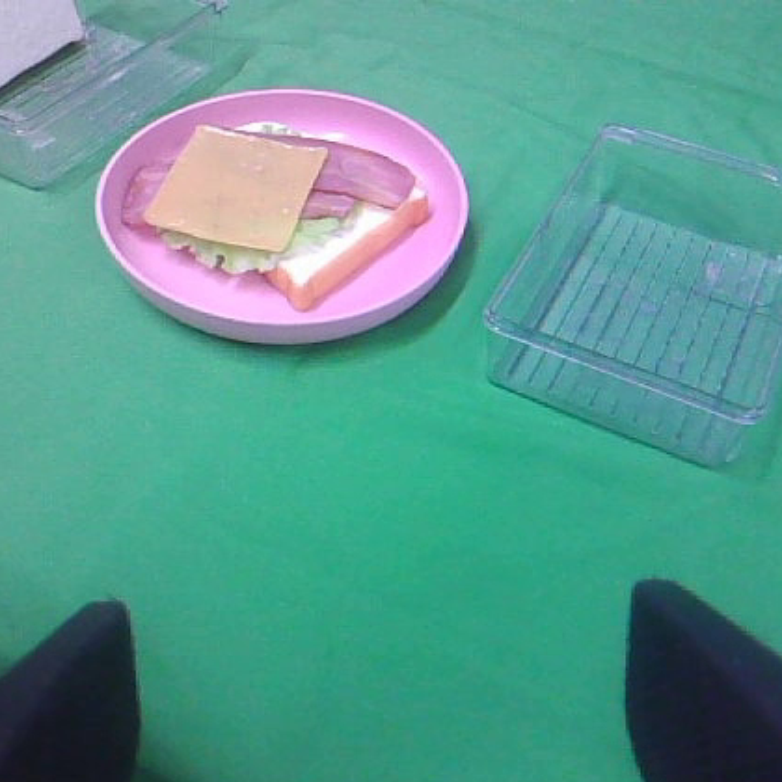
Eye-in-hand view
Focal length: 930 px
how much further forward from the fingertips to the plate seen at (242, 308)
Options: 374 mm | 174 mm
374 mm
how much further forward from the fingertips to the bread seen at (304, 278)
Options: 372 mm | 208 mm
372 mm
lateral offset of the bread seen at (304, 278) from the gripper fingers?
Options: 25 mm to the right | 25 mm to the left
25 mm to the left
Where's the plate seen at (242, 308) relative to the claw, left or right?
Options: left | right
left
